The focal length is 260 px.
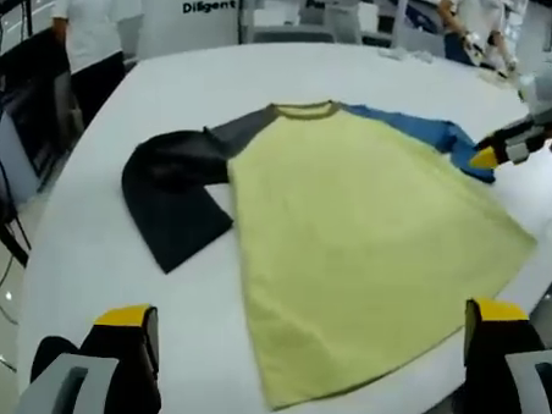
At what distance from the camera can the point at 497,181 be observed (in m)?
0.317

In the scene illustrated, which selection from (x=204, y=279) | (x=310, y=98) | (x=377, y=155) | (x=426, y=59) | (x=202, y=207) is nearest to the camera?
(x=204, y=279)

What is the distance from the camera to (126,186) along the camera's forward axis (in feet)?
0.931

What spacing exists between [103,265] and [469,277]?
379 millimetres

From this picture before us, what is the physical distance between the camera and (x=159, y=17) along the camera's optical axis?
180.5cm

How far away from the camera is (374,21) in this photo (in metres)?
1.909

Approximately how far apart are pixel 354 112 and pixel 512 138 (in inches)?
11.35

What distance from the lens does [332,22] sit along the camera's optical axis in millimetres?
1465

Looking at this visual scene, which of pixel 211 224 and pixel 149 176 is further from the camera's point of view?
pixel 149 176

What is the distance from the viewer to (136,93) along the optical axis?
0.558 meters

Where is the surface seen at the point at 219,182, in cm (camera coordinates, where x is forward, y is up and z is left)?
(31.1, 2.9, 7.0)

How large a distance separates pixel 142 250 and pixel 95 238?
73 mm

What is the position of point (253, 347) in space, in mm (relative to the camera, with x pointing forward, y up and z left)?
(180, -109, 20)

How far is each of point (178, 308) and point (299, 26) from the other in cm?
223.1

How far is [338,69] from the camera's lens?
683 millimetres

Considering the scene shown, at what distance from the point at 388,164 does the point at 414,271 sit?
0.174m

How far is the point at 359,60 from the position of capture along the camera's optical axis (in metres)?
0.793

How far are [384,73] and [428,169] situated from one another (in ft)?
1.699

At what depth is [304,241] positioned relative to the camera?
0.246 meters

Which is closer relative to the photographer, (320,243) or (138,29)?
(320,243)

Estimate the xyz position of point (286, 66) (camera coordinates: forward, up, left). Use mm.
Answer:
(679, 408, -21)

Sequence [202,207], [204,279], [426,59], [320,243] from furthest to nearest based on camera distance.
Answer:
[426,59] > [202,207] > [320,243] > [204,279]
